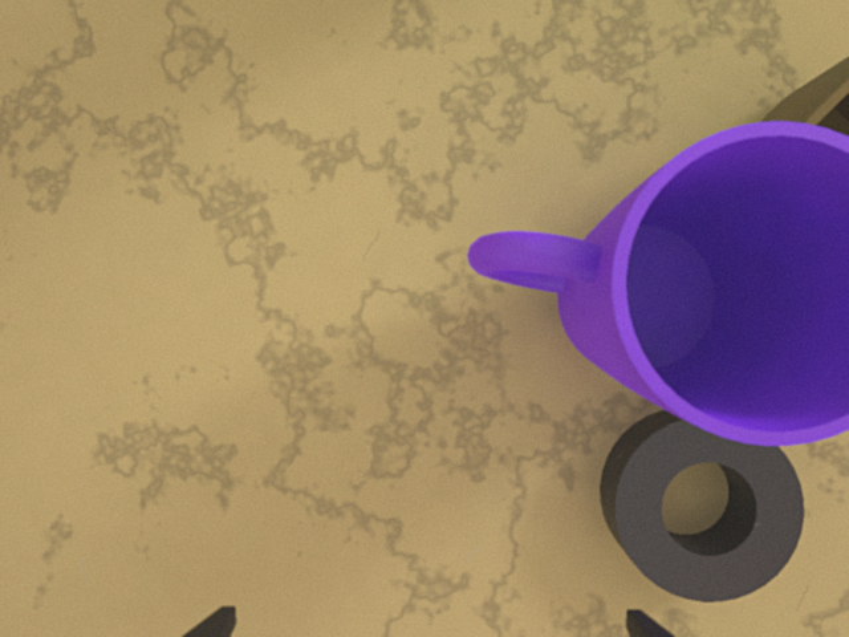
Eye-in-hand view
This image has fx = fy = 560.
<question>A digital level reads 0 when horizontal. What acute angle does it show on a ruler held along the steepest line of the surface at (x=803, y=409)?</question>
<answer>About 88°.</answer>
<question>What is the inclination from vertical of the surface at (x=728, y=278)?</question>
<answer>About 6°.</answer>
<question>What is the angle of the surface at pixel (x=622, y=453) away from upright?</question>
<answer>About 0°.</answer>
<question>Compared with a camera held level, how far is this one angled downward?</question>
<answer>About 88°.</answer>
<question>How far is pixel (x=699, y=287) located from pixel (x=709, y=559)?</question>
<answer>About 9.4 cm.</answer>
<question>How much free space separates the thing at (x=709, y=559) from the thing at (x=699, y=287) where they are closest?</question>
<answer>About 1.2 cm.</answer>
